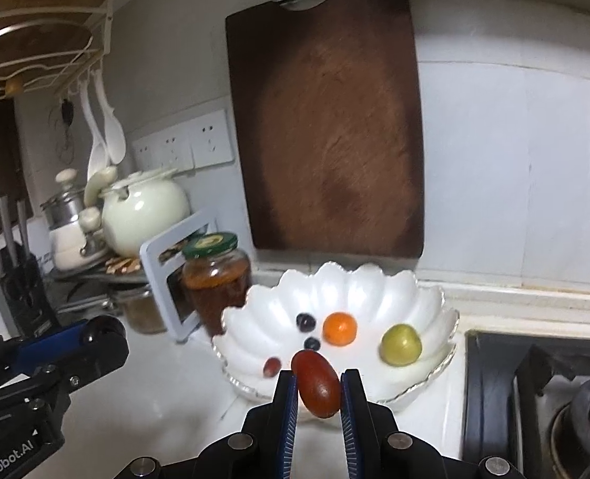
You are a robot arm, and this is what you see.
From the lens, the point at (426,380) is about 0.244 m away.
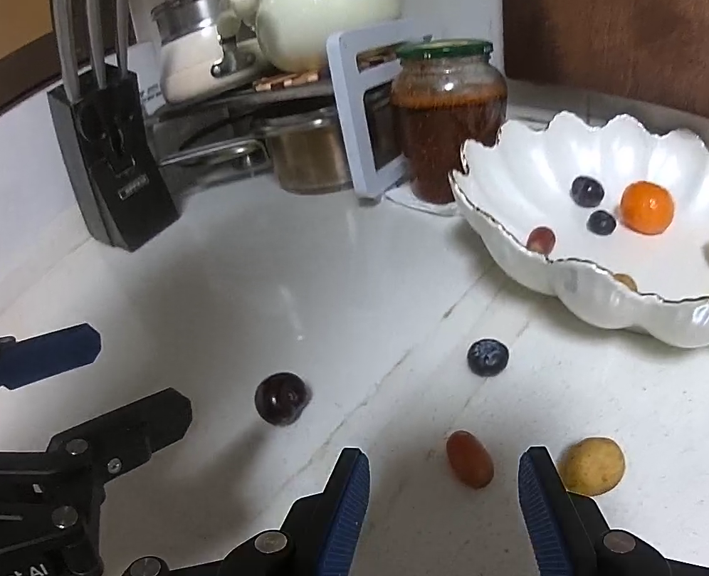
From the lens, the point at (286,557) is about 0.071 m away.
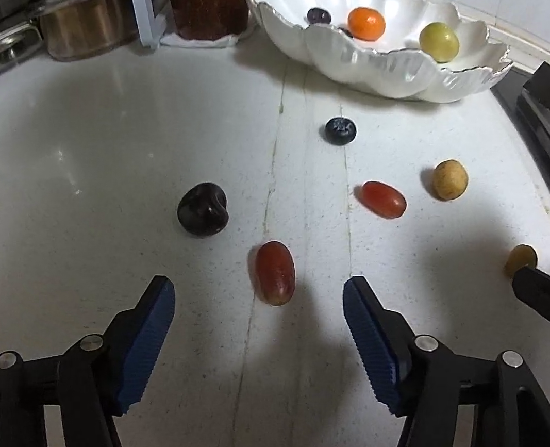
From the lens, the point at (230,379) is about 0.132 m away.
